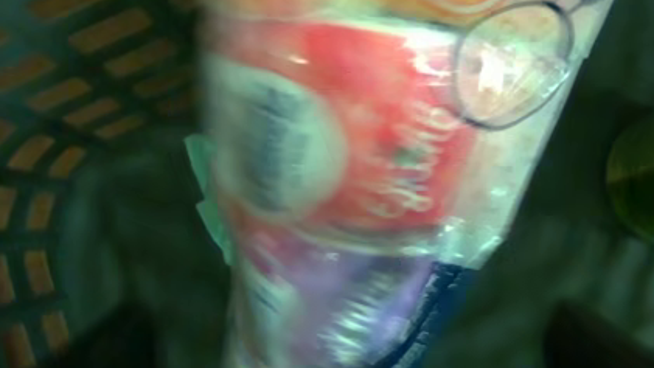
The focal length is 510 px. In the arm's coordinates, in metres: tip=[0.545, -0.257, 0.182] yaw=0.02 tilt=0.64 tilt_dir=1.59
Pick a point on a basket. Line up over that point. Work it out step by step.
Basket: pixel (10, 39)
Spot straight below the gripper: (364, 273)
Gap right in the image ≈ -0.109 m
Gap up in the image ≈ 0.075 m
Image right, in the arm's axes = (cos(yaw), sin(yaw)) = (cos(0.02), sin(0.02)) = (1.000, 0.020)
Image up, in the arm's axes = (-sin(yaw), cos(yaw)) = (-0.020, 1.000)
Move = gap right × image right + gap up × image up = -0.109 × (1.000, 0.020) + 0.075 × (-0.020, 1.000) = (-0.111, 0.073) m
Goal = tip + move = (0.545, -0.257) + (-0.111, 0.073) = (0.434, -0.184) m
Distance to move = √((-0.111)² + 0.073²) = 0.133 m
Already lined up (within 0.02 m)? 0.133 ≥ 0.02, so no
